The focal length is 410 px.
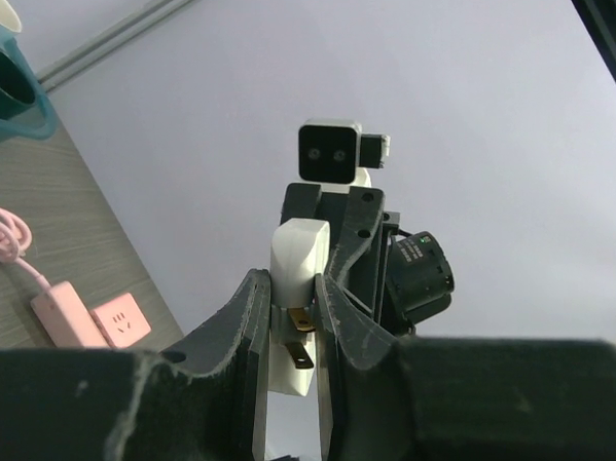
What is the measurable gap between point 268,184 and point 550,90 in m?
0.54

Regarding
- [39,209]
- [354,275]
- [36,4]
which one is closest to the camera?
[354,275]

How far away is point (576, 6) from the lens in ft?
2.39

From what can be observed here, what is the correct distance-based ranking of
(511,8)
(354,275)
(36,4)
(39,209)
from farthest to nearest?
(511,8), (36,4), (39,209), (354,275)

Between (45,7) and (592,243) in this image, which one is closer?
(45,7)

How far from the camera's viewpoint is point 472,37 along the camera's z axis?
0.74 m

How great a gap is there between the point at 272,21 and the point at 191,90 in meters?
0.20

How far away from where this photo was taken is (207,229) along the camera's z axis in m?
0.78

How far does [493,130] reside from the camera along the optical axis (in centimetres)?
74.6

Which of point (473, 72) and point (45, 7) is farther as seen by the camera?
point (473, 72)

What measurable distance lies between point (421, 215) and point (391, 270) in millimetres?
472

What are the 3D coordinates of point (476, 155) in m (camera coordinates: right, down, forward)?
(0.312, -0.139, 0.750)

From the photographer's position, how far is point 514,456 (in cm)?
3.0

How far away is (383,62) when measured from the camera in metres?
0.75

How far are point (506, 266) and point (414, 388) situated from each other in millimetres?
814

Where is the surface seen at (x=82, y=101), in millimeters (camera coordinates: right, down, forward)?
(-438, -252, 773)

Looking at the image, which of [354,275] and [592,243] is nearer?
[354,275]

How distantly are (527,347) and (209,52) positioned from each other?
829mm

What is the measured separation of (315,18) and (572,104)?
1.625 feet

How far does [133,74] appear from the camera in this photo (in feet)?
2.52

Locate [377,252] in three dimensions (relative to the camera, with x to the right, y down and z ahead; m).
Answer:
(0.042, 0.013, 0.245)

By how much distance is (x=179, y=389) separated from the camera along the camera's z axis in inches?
1.41

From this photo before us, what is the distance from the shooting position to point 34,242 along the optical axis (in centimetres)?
50.1
